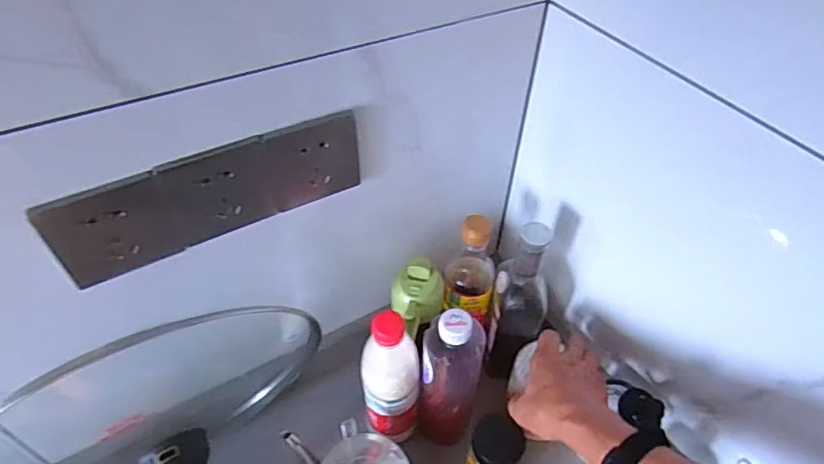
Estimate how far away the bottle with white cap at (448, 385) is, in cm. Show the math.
Edges: (459, 308), (439, 443)
Real size ≈ 15.3 cm
Size in the image = sqrt((459 - 439)^2 + (443 - 308)^2) = 136 px
Focal length ≈ 520 px
Distance = focal length * real size / size in the image = 520 * 15.3 / 136 = 58.5 cm
